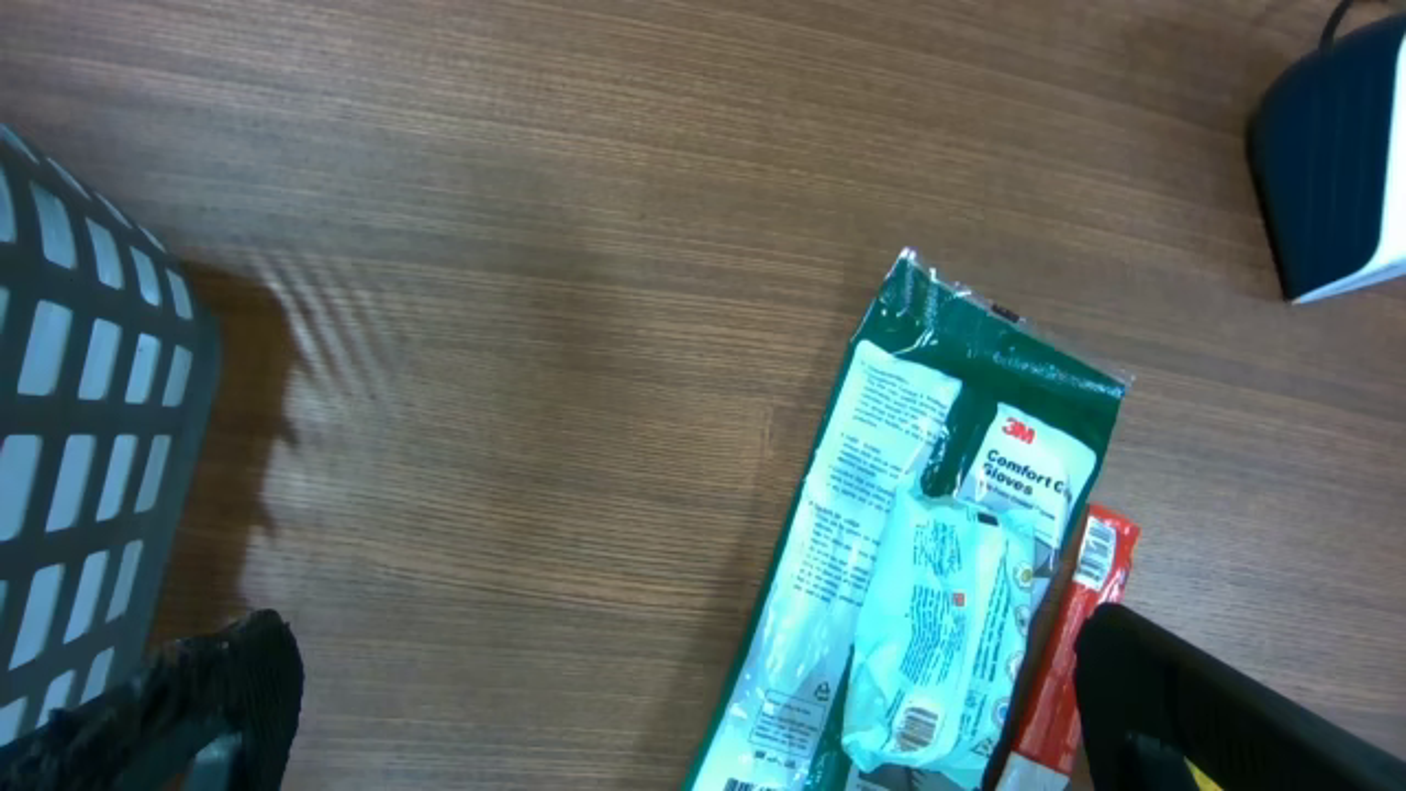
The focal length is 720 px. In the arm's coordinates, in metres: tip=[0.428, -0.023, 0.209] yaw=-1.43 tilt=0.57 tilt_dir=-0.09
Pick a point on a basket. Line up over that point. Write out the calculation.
Basket: pixel (88, 442)
Where the gripper would land: (629, 524)
Offset right in the picture ≈ -0.157 m
Offset up in the picture ≈ 0.030 m
Picture right, in the arm's axes = (cos(yaw), sin(yaw)) = (cos(-1.43), sin(-1.43)) = (0.140, -0.990)
Picture up, in the arm's axes = (-sin(yaw), cos(yaw)) = (0.990, 0.140)
Move = offset right × picture right + offset up × picture up = -0.157 × (0.140, -0.990) + 0.030 × (0.990, 0.140) = (0.008, 0.160) m
New position = tip + move = (0.428, -0.023) + (0.008, 0.160) = (0.436, 0.137) m
Distance to move = √(0.008² + 0.160²) = 0.160 m
Lined up to begin with (within 0.02 m)? 0.160 ≥ 0.02, so no
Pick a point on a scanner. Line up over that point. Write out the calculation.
Scanner: pixel (1338, 176)
Where the gripper would land: (629, 524)
Offset right in the picture ≈ 0.319 m
Offset up in the picture ≈ 0.161 m
Picture right, in the arm's axes = (cos(yaw), sin(yaw)) = (cos(-1.43), sin(-1.43)) = (0.140, -0.990)
Picture up, in the arm's axes = (-sin(yaw), cos(yaw)) = (0.990, 0.140)
Move = offset right × picture right + offset up × picture up = 0.319 × (0.140, -0.990) + 0.161 × (0.990, 0.140) = (0.204, -0.293) m
New position = tip + move = (0.428, -0.023) + (0.204, -0.293) = (0.632, -0.316) m
Distance to move = √(0.204² + (-0.293)²) = 0.357 m
Lined up to begin with (within 0.02 m)? 0.357 ≥ 0.02, so no
